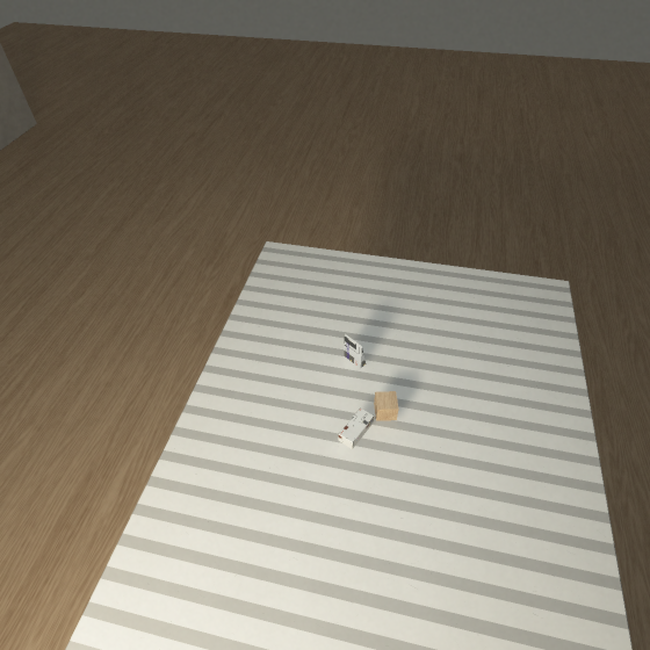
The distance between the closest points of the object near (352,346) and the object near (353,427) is 10.4 cm.
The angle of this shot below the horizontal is 47°.
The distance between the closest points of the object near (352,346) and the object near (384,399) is 8.3 cm.
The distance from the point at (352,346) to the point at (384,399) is 12.7 cm.
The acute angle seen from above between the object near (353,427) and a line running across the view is 53°.
